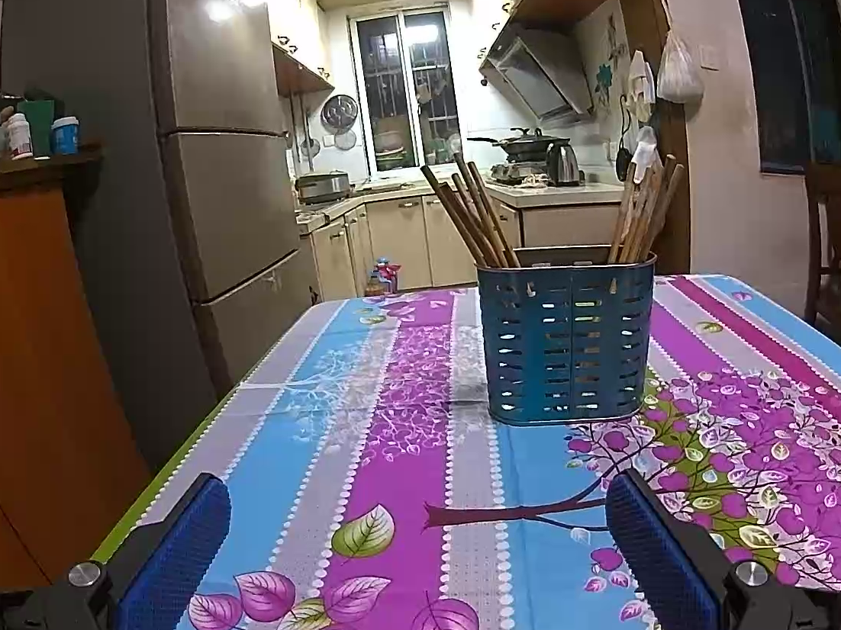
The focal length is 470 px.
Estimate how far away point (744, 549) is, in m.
0.224
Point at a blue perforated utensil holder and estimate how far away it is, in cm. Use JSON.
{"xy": [562, 322], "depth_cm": 36.6}
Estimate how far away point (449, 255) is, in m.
3.246
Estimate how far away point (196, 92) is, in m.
0.806
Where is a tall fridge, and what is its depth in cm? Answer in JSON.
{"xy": [134, 29], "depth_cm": 68.1}
